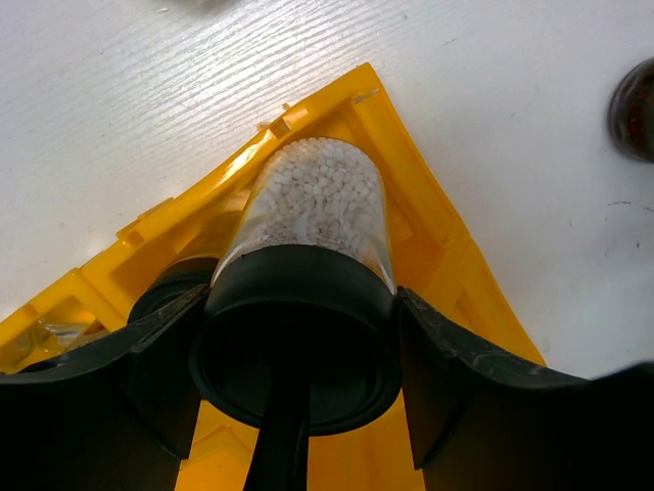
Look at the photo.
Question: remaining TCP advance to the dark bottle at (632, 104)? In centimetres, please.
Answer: around 13 cm

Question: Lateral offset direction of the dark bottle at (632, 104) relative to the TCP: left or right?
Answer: right

